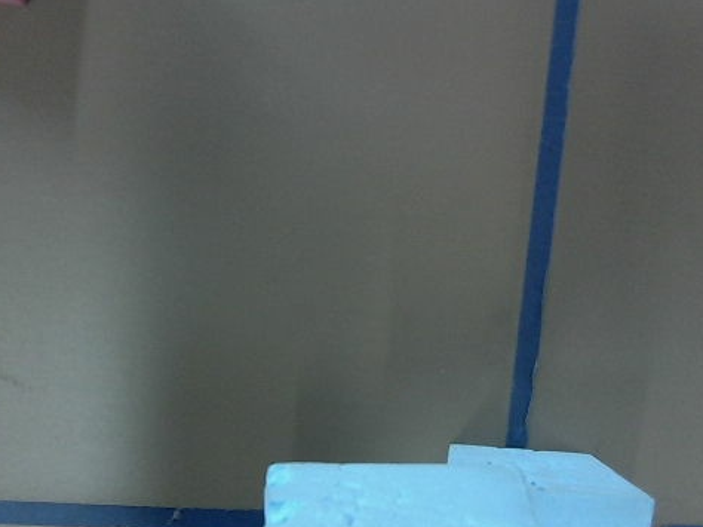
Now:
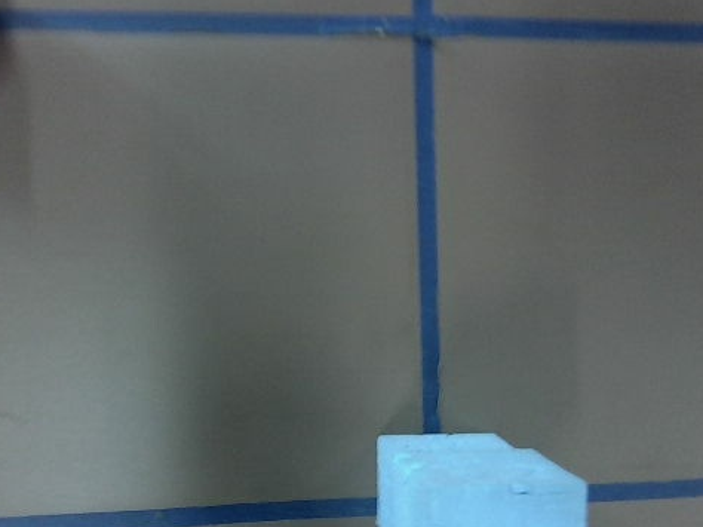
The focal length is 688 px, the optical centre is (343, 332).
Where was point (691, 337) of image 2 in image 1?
out of view
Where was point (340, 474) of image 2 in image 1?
hidden
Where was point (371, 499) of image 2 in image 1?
hidden
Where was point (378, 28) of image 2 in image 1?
out of view
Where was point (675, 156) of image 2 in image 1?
out of view
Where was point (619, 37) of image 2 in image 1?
out of view
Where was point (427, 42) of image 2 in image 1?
out of view
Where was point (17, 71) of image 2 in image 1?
out of view
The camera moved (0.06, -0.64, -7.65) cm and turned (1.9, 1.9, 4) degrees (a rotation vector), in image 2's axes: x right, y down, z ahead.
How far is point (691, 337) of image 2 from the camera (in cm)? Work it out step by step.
Same point in image 1: out of view, so can't triangulate
Estimated depth ≈ 36.2 cm
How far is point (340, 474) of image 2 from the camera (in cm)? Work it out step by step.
Same point in image 1: hidden, so can't triangulate
Estimated depth ≈ 35.0 cm
